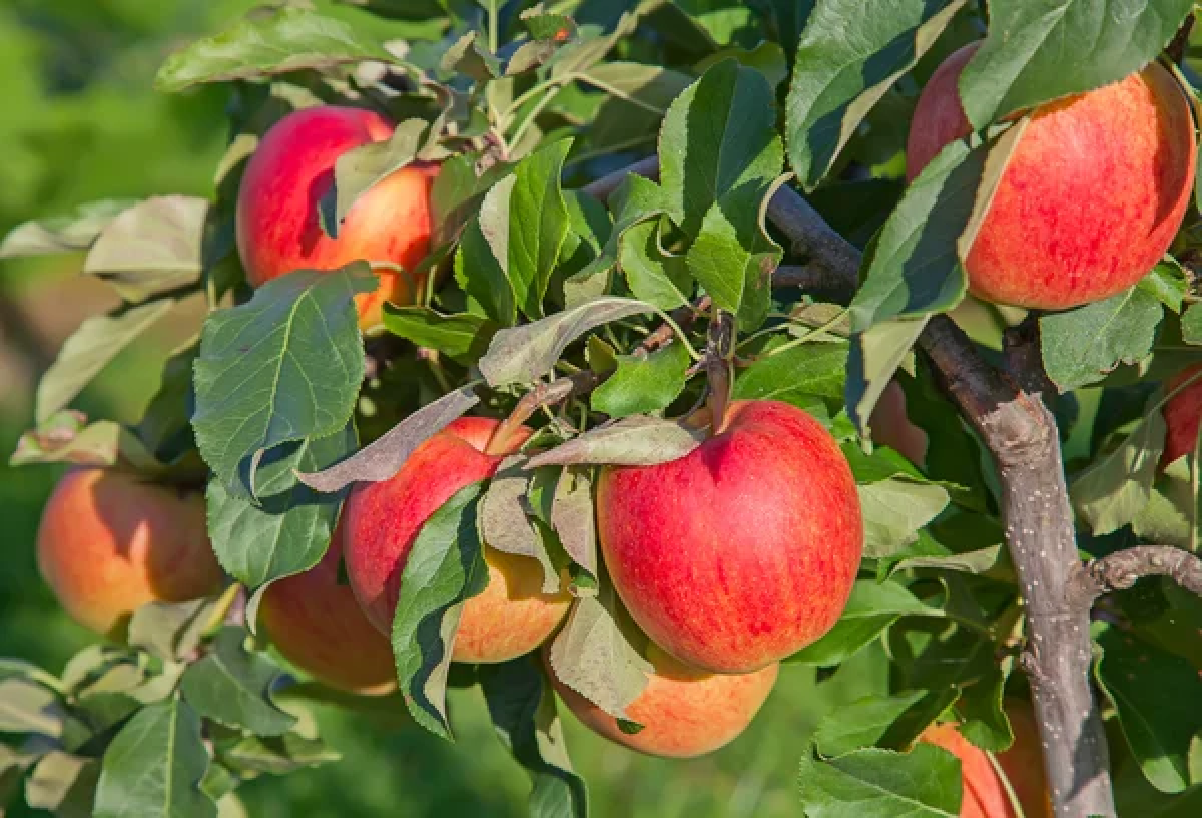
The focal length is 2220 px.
1. Quick check: width of the twig located at x=720, y=367?
0.8 cm.
2. i need the depth for the green leaf located at x=724, y=183
65.9 cm.
3. What depth would a depth sensor at the camera report for the ripe apple located at x=1072, y=187?
59.9 cm.
